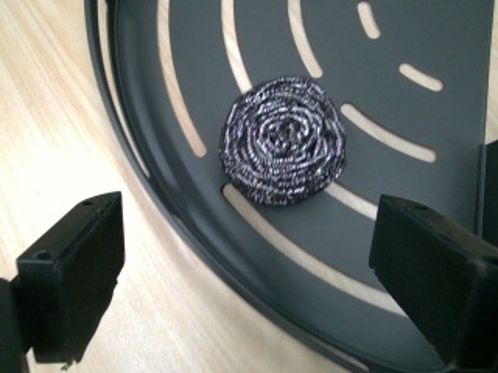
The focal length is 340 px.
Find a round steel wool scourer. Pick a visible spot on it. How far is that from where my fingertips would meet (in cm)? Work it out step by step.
Where the fingertips would meet: pixel (240, 206), depth ~ 11.2 cm
Round steel wool scourer: pixel (282, 145), depth ~ 14.7 cm
Ahead = object depth - fingertip depth = 14.7 - 11.2 = 3.5 cm
Right of the fingertips ~ 2.1 cm
Down from the fingertips ~ -2.4 cm
Distance = sqrt(ahead**2 + right**2 + down**2) = sqrt(3.5**2 + 2.1**2 + (-2.4)**2) = 4.7 cm
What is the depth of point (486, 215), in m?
0.167
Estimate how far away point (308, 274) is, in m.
0.175
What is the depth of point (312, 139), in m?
0.147
